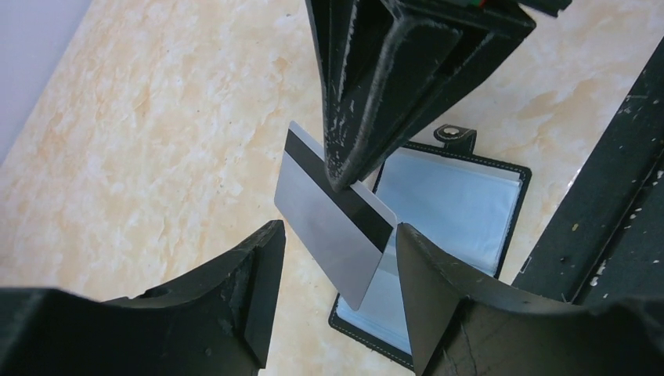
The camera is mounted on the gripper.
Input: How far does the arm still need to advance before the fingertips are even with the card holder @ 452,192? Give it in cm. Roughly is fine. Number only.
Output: 7
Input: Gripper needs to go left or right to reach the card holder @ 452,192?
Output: right
